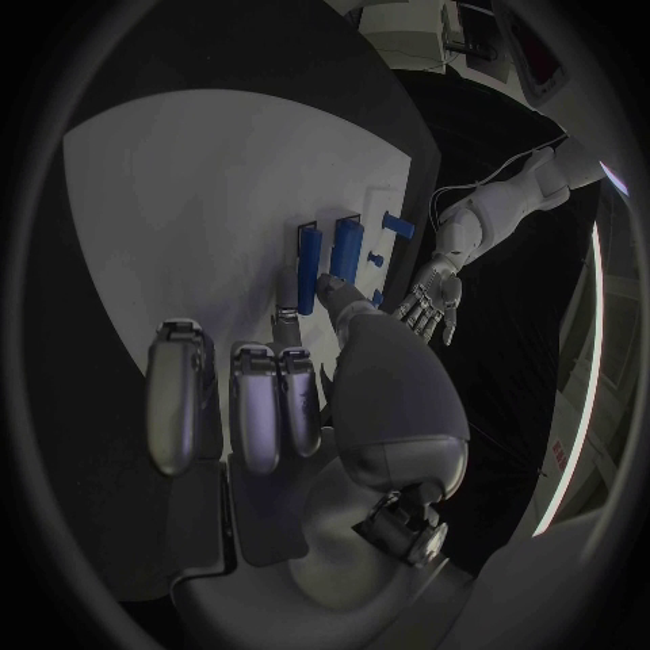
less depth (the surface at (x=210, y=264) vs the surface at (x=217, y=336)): The surface at (x=210, y=264)
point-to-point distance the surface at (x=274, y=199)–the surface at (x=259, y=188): 1.3cm
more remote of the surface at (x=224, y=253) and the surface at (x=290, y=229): The surface at (x=290, y=229)
